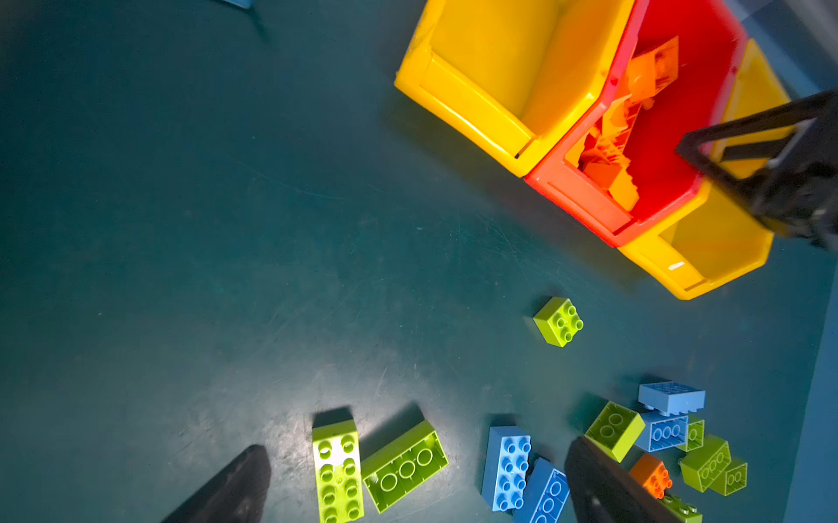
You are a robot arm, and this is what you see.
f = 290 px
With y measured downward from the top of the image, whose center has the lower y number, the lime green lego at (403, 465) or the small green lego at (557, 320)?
the small green lego

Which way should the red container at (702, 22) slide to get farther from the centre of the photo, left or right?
right

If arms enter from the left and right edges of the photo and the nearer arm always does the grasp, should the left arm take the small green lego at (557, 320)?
no

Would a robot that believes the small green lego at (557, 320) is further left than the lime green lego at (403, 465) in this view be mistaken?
yes

